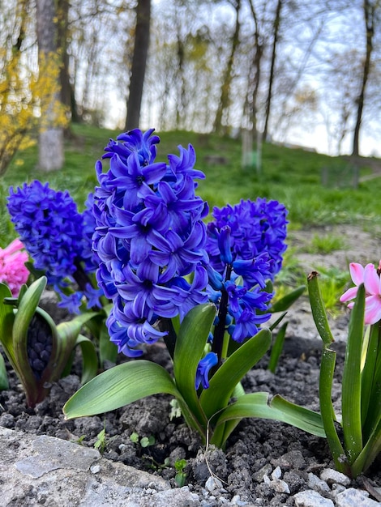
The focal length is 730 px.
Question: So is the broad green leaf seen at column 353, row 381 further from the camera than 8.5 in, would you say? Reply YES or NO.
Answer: YES

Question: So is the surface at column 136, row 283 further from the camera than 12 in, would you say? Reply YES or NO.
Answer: YES

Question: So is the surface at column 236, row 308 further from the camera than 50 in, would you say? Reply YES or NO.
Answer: NO

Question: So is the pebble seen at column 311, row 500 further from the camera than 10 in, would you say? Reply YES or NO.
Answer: YES

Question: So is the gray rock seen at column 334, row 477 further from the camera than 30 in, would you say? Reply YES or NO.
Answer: NO

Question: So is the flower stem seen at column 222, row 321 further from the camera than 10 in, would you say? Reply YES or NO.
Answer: YES

